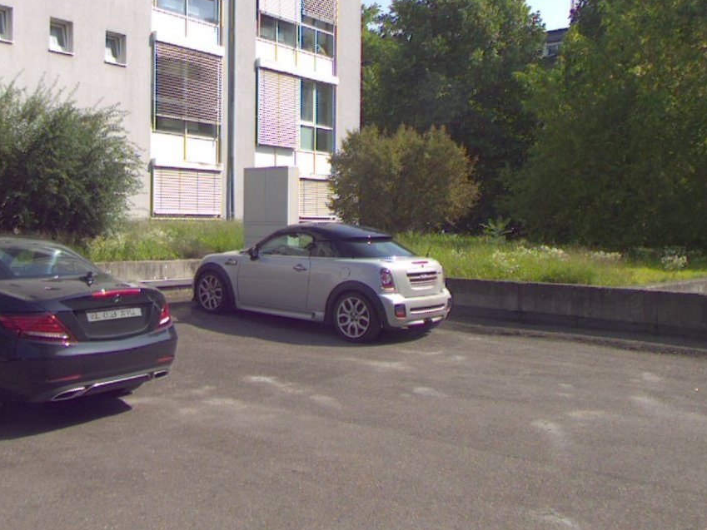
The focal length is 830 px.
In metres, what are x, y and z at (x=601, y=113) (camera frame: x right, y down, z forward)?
(5.26, -3.20, 19.26)

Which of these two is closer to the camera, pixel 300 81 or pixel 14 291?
pixel 14 291

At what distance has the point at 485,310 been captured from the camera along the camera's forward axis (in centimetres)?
1212

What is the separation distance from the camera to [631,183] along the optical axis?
19072mm

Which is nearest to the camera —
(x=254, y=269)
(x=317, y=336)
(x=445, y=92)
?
(x=317, y=336)

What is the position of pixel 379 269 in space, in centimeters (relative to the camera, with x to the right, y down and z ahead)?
(28, 5, 1017)

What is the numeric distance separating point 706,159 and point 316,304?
15020 mm

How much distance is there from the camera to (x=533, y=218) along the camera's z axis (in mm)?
20812

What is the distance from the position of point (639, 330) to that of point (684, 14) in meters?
9.87

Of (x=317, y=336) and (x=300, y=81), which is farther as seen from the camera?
(x=300, y=81)

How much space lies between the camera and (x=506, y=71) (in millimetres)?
36227

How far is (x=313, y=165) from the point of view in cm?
2672

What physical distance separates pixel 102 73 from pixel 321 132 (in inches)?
470

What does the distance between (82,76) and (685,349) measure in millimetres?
13649

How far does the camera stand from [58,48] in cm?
1750

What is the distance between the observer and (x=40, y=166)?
1148 centimetres

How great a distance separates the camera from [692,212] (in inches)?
738

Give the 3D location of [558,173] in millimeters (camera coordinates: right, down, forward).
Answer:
(4519, -2030, 19988)

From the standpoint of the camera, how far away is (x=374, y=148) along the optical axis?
72.9ft

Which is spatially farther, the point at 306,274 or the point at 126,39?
the point at 126,39

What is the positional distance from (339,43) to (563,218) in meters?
10.8

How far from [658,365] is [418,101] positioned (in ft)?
91.2

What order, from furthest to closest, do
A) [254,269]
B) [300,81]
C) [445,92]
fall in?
[445,92], [300,81], [254,269]
